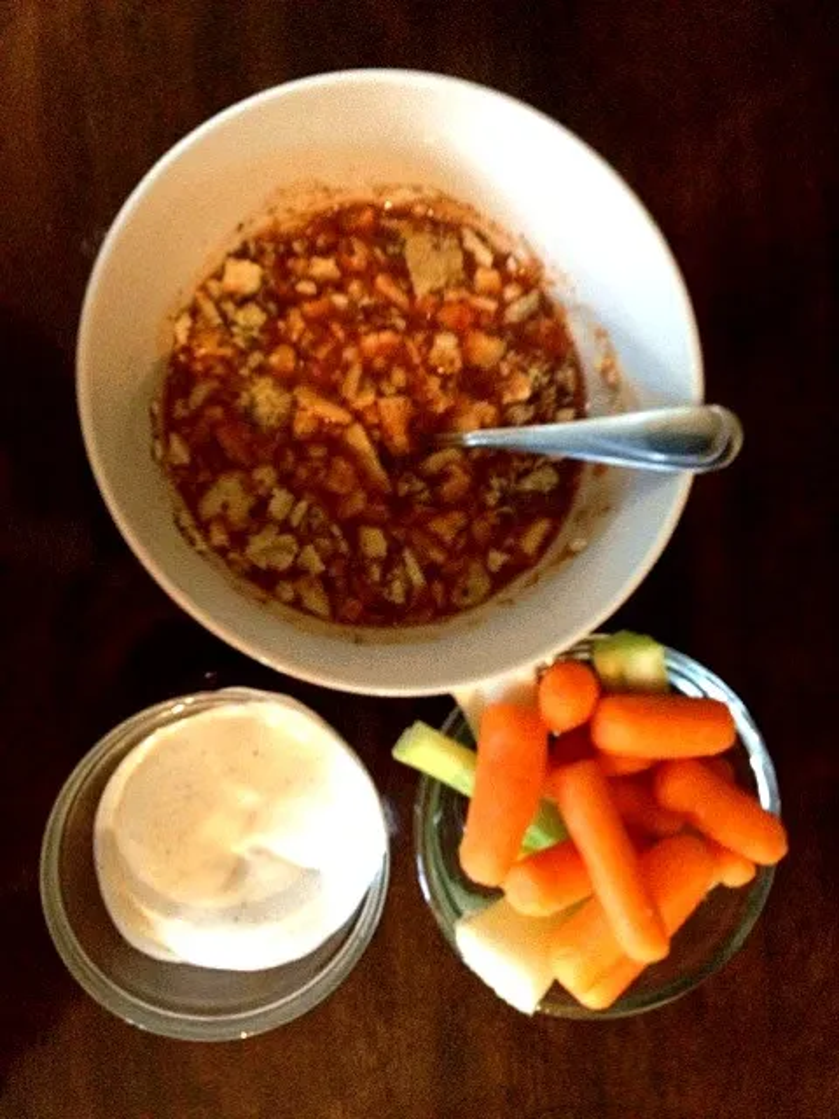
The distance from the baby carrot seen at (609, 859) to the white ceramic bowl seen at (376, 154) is 0.190 meters.
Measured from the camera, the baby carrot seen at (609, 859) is 0.514 meters away.
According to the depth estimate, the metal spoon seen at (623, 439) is 0.492 meters from the camera.
